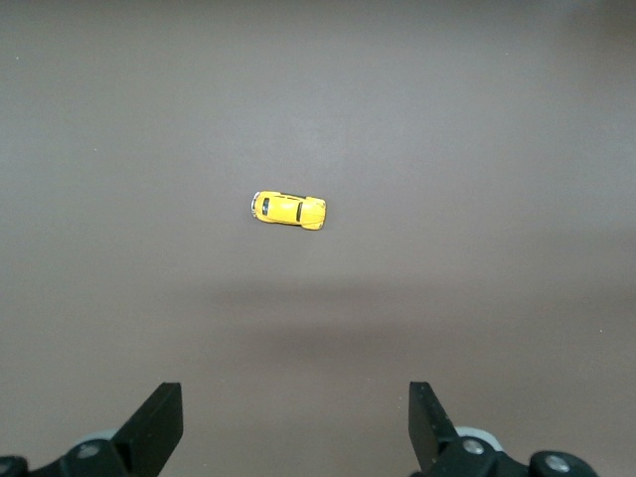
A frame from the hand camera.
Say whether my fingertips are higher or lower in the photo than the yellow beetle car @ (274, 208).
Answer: lower
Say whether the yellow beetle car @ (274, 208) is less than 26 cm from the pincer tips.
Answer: no
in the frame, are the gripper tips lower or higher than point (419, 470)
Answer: higher
